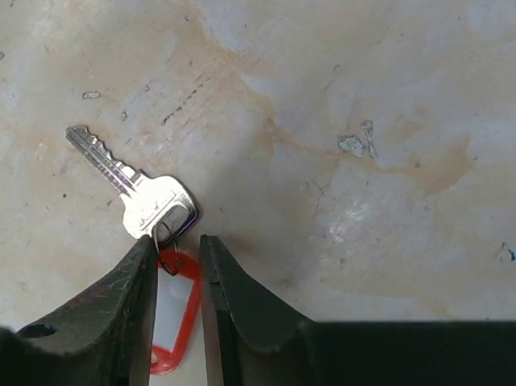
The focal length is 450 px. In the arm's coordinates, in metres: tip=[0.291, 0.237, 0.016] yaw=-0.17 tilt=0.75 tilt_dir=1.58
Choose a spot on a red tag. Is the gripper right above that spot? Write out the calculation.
Red tag: at (177, 292)
Spot straight below the gripper: (183, 240)
Offset right in the picture: about -0.002 m
Offset up in the picture: about -0.020 m
Picture right, in the arm's axes = (cos(yaw), sin(yaw)) = (cos(-0.17), sin(-0.17)) = (0.986, -0.169)
Picture up, in the arm's axes = (-sin(yaw), cos(yaw)) = (0.169, 0.986)
Move = offset right * picture right + offset up * picture up = -0.002 * (0.986, -0.169) + (-0.020) * (0.169, 0.986) = (-0.005, -0.019) m
New position = tip + move = (0.291, 0.237) + (-0.005, -0.019) = (0.286, 0.218) m
Length of the move = sqrt((-0.005)^2 + (-0.019)^2) = 0.01965 m
Lined up (within 0.02 m)? 0.01965 < 0.02, so yes
